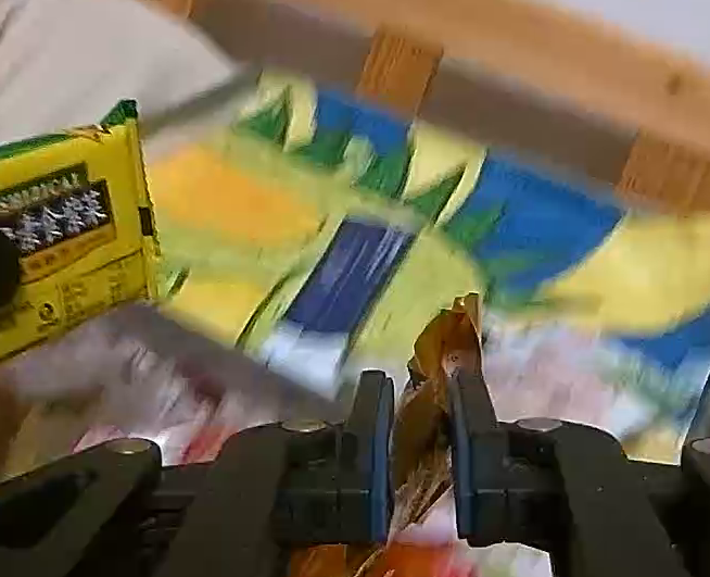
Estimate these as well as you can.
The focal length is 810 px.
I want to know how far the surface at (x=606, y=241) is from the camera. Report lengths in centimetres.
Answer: Roughly 48.1cm.
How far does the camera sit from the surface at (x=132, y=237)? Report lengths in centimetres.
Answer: Roughly 22.7cm.
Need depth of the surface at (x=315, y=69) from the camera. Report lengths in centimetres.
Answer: Roughly 55.8cm.
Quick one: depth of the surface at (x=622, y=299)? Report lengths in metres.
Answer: Roughly 0.450m.
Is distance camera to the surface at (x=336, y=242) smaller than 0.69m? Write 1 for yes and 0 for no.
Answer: 1
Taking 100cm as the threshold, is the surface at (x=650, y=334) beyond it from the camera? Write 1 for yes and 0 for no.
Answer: 0
